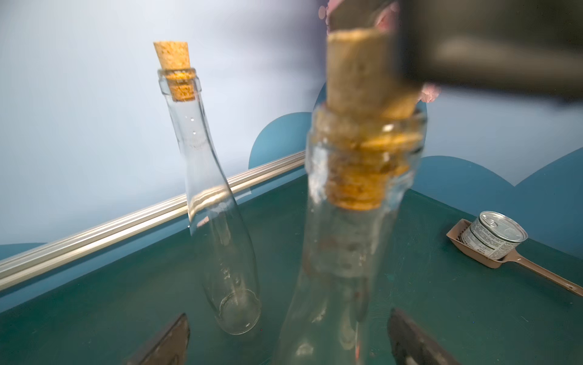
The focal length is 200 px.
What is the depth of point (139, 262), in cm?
41.3
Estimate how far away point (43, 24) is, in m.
0.266
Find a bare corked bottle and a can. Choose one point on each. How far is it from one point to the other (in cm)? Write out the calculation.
Bare corked bottle: at (225, 260), depth ≈ 21.9 cm
Can: at (492, 236), depth ≈ 38.7 cm
Offset in the image plane ≈ 45.9 cm
Depth offset = 38.7 - 21.9 = 16.8 cm
Straight-line distance = √(offset in the image plane² + depth offset²) = √(45.9² + 16.8²) = 48.9 cm
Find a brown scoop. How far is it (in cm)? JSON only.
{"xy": [513, 256], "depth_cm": 40.4}
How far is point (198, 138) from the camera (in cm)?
16.9
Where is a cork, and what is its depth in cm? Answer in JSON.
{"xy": [173, 56], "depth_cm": 14.0}
